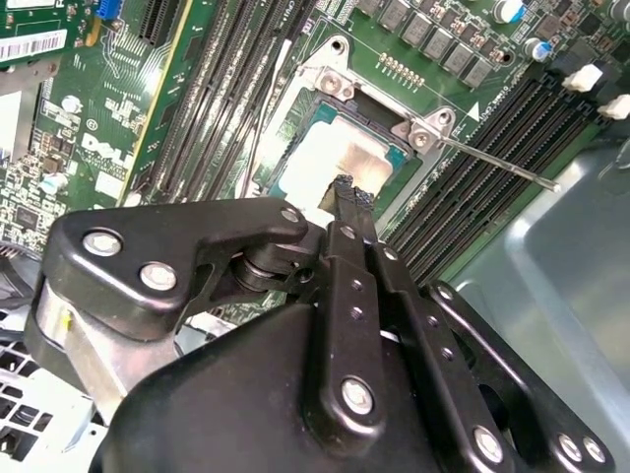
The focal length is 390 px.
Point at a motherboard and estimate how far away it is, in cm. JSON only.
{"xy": [175, 101], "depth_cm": 16.4}
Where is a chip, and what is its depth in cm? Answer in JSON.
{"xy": [27, 217], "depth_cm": 21.4}
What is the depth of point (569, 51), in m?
0.141
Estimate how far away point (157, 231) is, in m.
0.080
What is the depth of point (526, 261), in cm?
18.2
